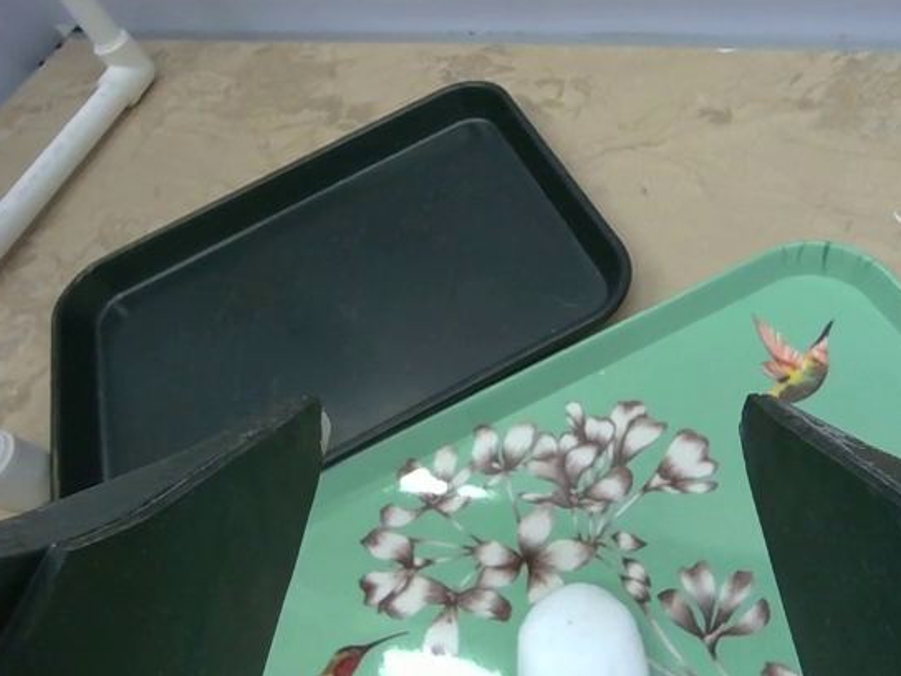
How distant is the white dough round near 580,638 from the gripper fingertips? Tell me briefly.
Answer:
The straight-line distance between the gripper tips and the white dough round near 580,638 is 182mm.
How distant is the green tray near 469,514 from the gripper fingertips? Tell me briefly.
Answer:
The straight-line distance between the gripper tips and the green tray near 469,514 is 222mm.
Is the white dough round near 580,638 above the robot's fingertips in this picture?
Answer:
No.
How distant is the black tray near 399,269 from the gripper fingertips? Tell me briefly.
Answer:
The straight-line distance between the gripper tips and the black tray near 399,269 is 325mm.
